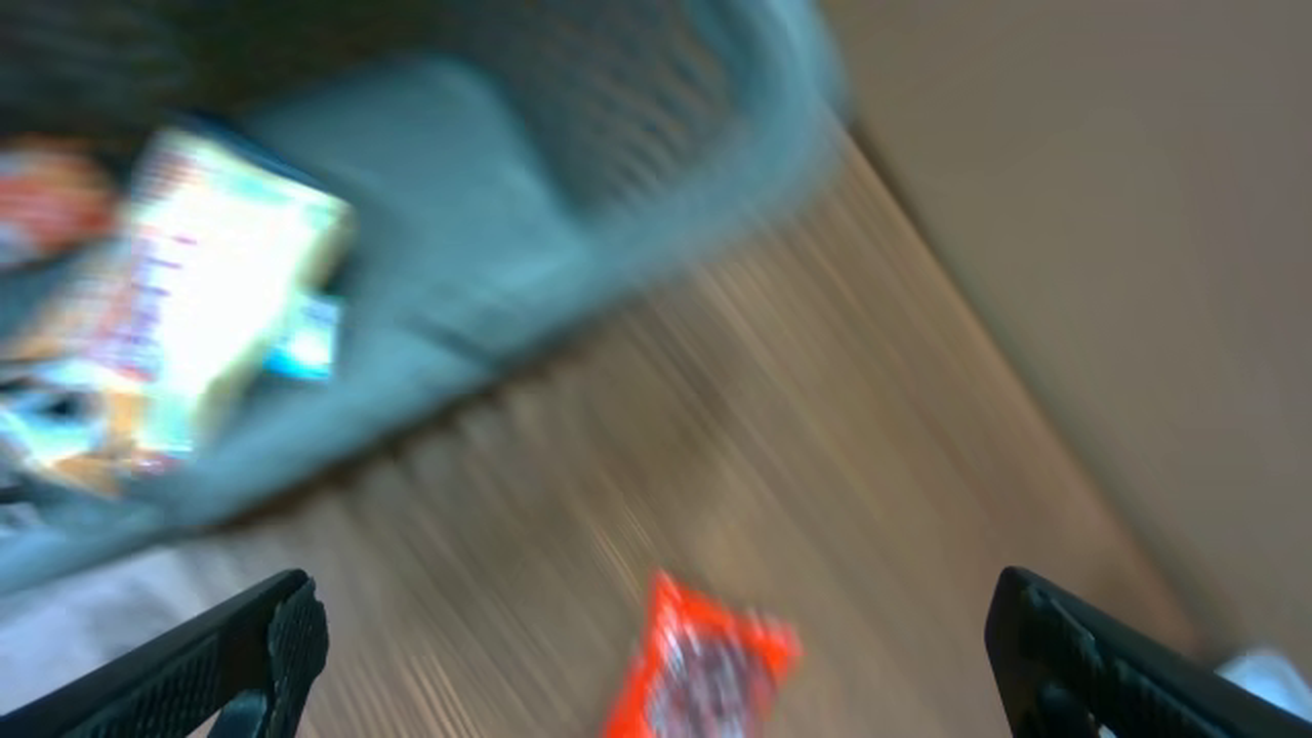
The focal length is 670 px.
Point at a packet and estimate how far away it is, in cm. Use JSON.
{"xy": [700, 661], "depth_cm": 46.0}
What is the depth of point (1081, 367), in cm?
53.3
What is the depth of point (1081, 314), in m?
0.51
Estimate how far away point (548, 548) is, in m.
0.46
